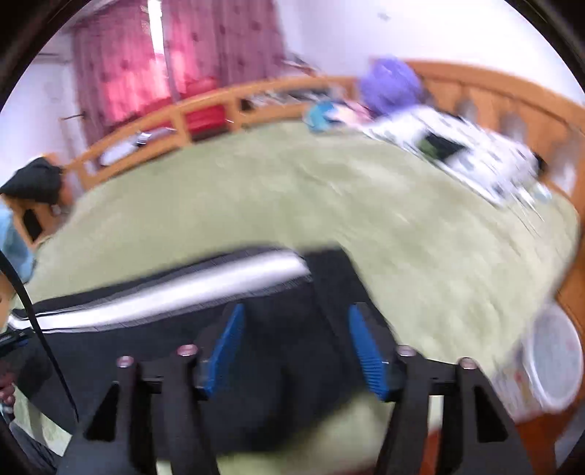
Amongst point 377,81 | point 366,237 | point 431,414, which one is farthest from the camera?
point 377,81

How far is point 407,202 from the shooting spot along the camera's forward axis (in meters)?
0.405

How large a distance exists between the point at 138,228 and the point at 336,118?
86.0 centimetres

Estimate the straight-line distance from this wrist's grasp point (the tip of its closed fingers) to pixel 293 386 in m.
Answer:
0.093

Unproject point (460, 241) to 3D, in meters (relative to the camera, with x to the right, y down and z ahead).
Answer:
(0.276, -0.011, 0.305)

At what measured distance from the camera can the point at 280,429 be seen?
0.147 meters

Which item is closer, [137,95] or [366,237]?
[366,237]

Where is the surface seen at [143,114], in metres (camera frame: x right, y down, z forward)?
(-1.550, -1.356, 1.595)

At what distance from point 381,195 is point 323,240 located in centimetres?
19.1

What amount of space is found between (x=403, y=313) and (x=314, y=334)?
0.118 metres

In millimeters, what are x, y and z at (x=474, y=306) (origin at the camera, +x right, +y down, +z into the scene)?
(232, 76, 218)

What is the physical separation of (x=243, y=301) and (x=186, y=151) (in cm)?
96.7

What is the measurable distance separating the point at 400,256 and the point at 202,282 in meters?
0.271

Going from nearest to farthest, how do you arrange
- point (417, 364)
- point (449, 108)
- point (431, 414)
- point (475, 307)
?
point (417, 364)
point (431, 414)
point (475, 307)
point (449, 108)

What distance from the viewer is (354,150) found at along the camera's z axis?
26.34 inches

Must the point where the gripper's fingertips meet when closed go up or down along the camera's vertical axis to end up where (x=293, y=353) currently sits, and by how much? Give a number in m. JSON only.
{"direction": "down", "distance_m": 0.059}

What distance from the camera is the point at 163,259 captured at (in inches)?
14.20

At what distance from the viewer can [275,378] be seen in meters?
0.177

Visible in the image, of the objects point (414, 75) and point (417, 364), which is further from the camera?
point (414, 75)

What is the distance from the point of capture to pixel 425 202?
1.320 feet

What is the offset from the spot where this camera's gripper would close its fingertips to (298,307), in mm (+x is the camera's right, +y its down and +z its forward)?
(2, 21, 81)

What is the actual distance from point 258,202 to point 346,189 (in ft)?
0.629

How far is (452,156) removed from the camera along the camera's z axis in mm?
495

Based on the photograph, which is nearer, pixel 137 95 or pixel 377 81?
pixel 377 81

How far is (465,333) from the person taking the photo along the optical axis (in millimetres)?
196

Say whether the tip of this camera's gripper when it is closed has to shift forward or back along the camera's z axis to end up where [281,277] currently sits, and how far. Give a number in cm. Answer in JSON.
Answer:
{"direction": "forward", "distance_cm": 10.8}

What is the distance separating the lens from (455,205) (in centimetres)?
38.5
